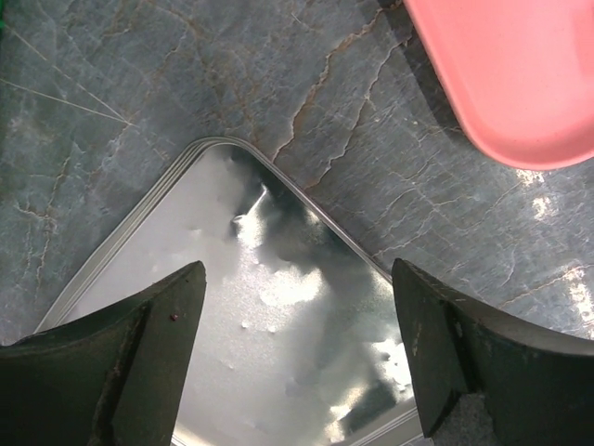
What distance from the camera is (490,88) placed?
0.133 meters

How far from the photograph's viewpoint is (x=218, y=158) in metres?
0.156

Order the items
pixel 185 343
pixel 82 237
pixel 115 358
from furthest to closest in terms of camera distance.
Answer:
pixel 82 237 → pixel 185 343 → pixel 115 358

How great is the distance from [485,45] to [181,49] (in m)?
0.113

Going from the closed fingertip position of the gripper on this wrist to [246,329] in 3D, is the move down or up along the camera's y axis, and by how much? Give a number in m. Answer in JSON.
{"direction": "down", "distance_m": 0.036}

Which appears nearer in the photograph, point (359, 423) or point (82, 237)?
point (82, 237)

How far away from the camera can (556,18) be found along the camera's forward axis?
4.83 inches

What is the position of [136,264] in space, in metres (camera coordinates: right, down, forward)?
(-0.083, 0.020, 0.181)

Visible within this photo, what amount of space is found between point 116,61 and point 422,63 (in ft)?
0.394

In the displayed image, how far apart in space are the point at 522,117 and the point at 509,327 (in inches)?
3.62

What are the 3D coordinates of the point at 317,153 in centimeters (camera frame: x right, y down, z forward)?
(0.6, -2.9, 15.2)

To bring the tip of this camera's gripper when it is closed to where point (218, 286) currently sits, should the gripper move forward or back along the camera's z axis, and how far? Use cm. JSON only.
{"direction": "forward", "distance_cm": 3.2}

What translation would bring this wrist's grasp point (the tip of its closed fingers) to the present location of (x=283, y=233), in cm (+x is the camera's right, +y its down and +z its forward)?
(-0.7, -1.4, 1.8)

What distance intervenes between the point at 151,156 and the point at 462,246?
0.470ft

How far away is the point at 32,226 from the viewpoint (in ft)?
0.587

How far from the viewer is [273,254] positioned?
0.564 ft

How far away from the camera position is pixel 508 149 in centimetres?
13.6

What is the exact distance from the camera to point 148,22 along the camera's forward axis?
0.138 meters

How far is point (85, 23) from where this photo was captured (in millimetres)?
140

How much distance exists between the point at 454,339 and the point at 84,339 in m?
0.084

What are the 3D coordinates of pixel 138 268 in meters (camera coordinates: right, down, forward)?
(-0.082, 0.022, 0.182)

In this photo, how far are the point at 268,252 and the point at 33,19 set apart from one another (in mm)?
133

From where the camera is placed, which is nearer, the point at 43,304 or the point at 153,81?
the point at 153,81

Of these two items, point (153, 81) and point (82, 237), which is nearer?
point (153, 81)

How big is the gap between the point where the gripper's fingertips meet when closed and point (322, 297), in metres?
0.036

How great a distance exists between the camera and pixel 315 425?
21.5cm

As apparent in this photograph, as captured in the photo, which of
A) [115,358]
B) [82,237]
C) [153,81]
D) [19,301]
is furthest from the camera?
[19,301]
